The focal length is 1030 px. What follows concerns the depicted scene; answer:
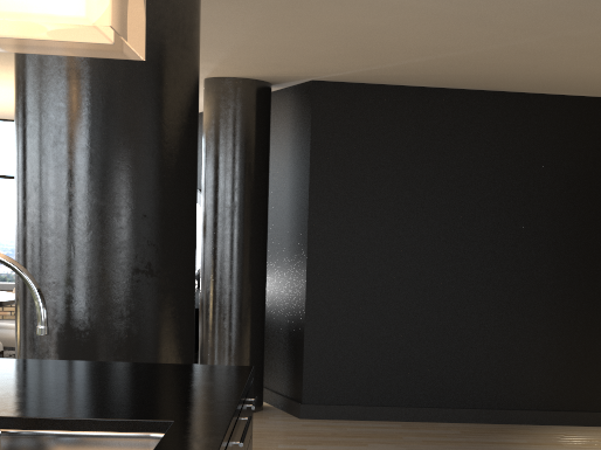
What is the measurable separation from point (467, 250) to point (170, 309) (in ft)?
13.4

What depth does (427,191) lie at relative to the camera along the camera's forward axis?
8.43m

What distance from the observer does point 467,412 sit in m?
8.40

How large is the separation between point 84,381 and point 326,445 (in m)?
4.43

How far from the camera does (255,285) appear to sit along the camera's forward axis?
8.65m

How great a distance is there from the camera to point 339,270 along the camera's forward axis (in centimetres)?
844

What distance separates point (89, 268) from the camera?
15.1 feet

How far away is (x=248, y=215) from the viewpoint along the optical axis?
861 cm

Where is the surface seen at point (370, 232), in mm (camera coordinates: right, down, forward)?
(567, 57, 8442)

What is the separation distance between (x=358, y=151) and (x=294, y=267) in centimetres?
110

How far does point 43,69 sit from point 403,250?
14.3ft

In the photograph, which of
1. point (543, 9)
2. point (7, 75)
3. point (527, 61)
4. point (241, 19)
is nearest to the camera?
point (543, 9)

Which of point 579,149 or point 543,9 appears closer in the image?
point 543,9

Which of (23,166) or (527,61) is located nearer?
(23,166)

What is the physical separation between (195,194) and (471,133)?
153 inches

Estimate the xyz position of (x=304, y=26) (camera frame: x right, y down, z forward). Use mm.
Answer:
(35, -1154, 6293)

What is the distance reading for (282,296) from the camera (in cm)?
893

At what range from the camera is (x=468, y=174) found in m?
8.44

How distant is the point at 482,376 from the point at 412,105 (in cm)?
229

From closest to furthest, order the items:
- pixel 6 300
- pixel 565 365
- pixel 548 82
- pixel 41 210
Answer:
pixel 41 210 < pixel 548 82 < pixel 565 365 < pixel 6 300

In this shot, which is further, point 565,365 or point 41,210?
point 565,365

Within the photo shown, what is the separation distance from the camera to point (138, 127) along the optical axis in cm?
471

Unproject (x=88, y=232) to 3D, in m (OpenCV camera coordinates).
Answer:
(-0.91, 0.04, 4.60)
